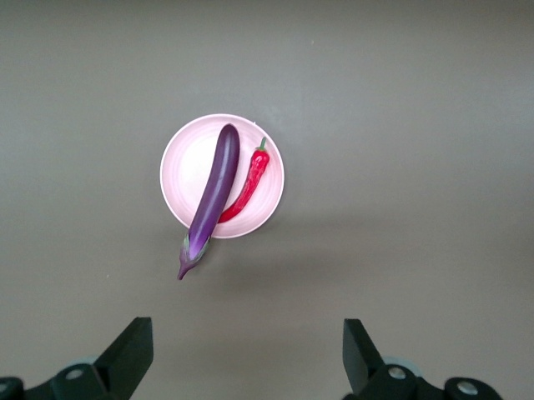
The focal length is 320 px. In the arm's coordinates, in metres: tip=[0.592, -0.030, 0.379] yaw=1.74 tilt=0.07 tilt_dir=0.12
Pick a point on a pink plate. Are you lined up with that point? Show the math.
Pink plate: pixel (188, 156)
Spot straight below the gripper: (264, 206)
Offset right in the image: about -0.124 m
Offset up in the image: about 0.084 m
Image right, in the arm's axes = (cos(yaw), sin(yaw)) = (cos(1.74), sin(1.74)) = (-0.168, 0.986)
Image up, in the arm's axes = (-sin(yaw), cos(yaw)) = (-0.986, -0.168)
Move = offset right * image right + offset up * image up = -0.124 * (-0.168, 0.986) + 0.084 * (-0.986, -0.168) = (-0.062, -0.136) m
Target = tip + move = (0.592, -0.030) + (-0.062, -0.136) = (0.530, -0.166) m
Distance to move = sqrt((-0.062)^2 + (-0.136)^2) = 0.149 m
Lined up (within 0.02 m)? 0.149 >= 0.02, so no
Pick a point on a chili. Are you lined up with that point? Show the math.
Chili: pixel (260, 157)
Spot straight below the gripper: (264, 206)
Offset right in the image: about -0.004 m
Offset up in the image: about 0.080 m
Image right, in the arm's axes = (cos(yaw), sin(yaw)) = (cos(1.74), sin(1.74)) = (-0.168, 0.986)
Image up, in the arm's axes = (-sin(yaw), cos(yaw)) = (-0.986, -0.168)
Move = offset right * image right + offset up * image up = -0.004 * (-0.168, 0.986) + 0.080 * (-0.986, -0.168) = (-0.078, -0.017) m
Target = tip + move = (0.592, -0.030) + (-0.078, -0.017) = (0.514, -0.047) m
Distance to move = sqrt((-0.078)^2 + (-0.017)^2) = 0.080 m
Lined up (within 0.02 m)? 0.080 >= 0.02, so no
